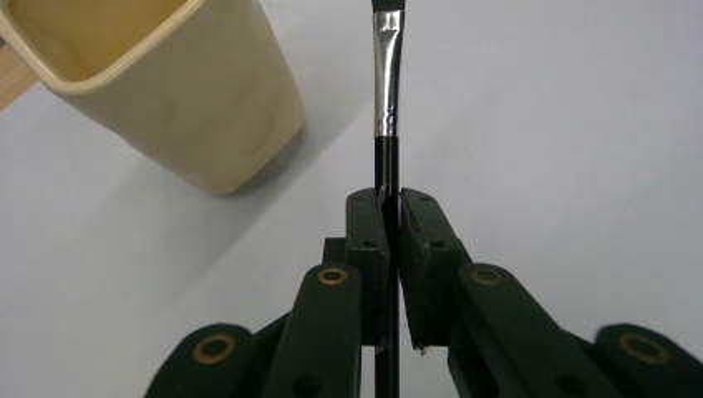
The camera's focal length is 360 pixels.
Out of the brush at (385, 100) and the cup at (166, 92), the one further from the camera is the cup.
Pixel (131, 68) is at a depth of 0.12 meters.
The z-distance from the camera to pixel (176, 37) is 0.12 meters.
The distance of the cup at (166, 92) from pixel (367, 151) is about 0.12 meters.
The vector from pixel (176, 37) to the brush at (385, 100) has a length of 0.08 meters.
